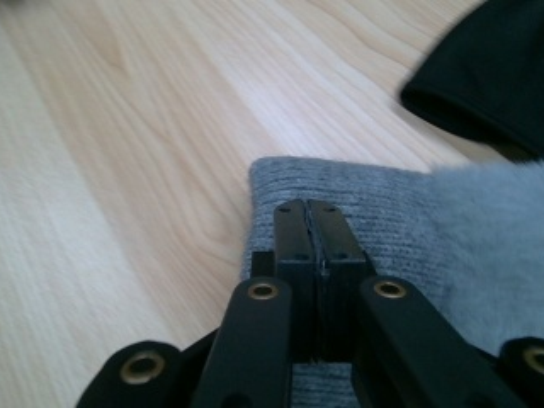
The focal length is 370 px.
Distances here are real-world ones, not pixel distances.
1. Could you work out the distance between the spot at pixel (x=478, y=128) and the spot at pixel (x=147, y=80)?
Approximately 150 mm.
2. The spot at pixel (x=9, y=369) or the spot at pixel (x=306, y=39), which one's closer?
The spot at pixel (x=9, y=369) is closer to the camera.
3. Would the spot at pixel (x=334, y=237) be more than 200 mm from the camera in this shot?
No
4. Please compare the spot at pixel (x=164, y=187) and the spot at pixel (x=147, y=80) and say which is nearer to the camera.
I'd say the spot at pixel (x=164, y=187).
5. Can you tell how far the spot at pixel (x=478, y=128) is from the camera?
That's 154 mm.
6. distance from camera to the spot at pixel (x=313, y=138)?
About 160 mm from the camera.
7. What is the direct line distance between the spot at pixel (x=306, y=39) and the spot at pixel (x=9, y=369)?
It comes to 184 mm.
